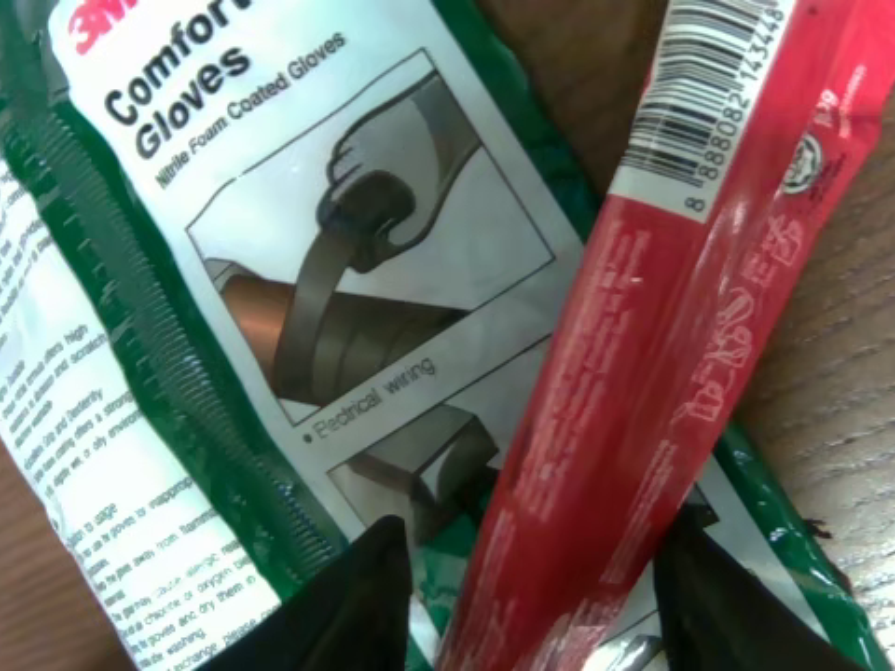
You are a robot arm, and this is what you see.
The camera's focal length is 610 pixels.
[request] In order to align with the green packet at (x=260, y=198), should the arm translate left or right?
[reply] Left
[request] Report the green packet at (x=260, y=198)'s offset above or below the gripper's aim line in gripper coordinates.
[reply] 5.0 centimeters up
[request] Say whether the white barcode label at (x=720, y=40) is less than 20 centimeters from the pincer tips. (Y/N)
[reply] Y
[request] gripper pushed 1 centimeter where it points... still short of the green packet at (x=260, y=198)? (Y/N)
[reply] Y
